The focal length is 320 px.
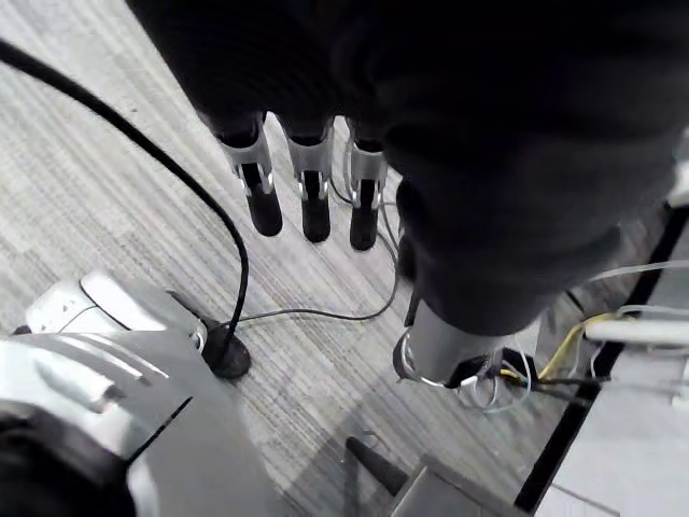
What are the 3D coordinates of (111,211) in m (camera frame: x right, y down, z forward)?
(-0.400, -0.095, 0.532)

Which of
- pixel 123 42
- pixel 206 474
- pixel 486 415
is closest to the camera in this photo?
pixel 206 474

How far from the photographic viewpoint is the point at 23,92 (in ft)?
1.641

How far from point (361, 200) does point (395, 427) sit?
25.19 inches

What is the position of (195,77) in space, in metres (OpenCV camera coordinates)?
(-0.035, -0.043, 0.071)

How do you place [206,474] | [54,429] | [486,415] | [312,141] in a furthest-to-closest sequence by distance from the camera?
[486,415] > [206,474] > [54,429] > [312,141]

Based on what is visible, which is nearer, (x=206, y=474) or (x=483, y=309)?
(x=483, y=309)

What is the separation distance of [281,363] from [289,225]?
0.884 ft

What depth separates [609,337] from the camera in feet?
2.719

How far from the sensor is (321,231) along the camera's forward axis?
0.586 ft

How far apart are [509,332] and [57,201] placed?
0.668 meters

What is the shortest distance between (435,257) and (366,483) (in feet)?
2.336

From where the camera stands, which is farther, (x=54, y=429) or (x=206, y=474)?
(x=206, y=474)

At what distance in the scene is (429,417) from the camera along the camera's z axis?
0.707m

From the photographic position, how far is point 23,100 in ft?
1.639

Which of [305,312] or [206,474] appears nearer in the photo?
[206,474]

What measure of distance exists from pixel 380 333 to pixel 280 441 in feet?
0.919

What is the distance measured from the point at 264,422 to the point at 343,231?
1.320ft

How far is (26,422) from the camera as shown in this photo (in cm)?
14.0

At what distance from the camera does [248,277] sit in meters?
0.607

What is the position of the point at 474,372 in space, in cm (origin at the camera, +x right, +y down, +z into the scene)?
(4.4, 3.8, 11.9)

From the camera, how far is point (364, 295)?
691 mm

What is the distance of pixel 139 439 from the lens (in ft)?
0.531
